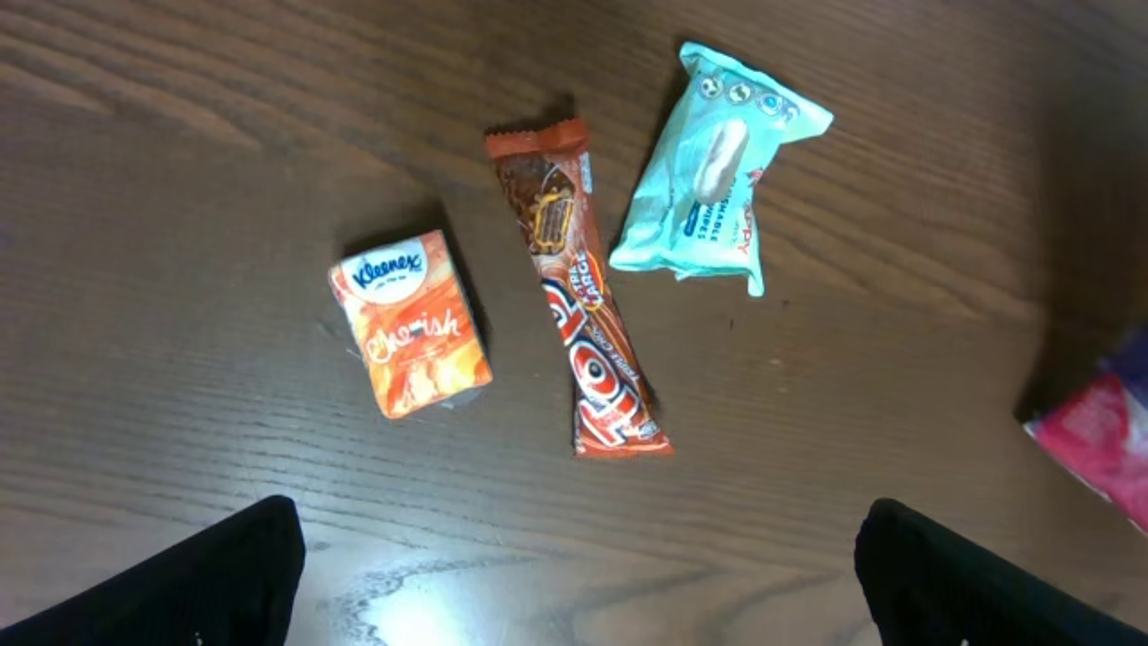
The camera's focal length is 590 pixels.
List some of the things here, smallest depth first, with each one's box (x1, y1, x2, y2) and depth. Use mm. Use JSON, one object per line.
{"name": "orange tissue packet", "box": [328, 231, 493, 418], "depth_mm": 256}
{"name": "red snack bar", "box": [486, 118, 673, 458], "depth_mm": 275}
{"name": "light blue plastic packet", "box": [610, 43, 832, 296], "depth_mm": 286}
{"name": "pink plastic package", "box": [1024, 328, 1148, 533], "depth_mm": 355}

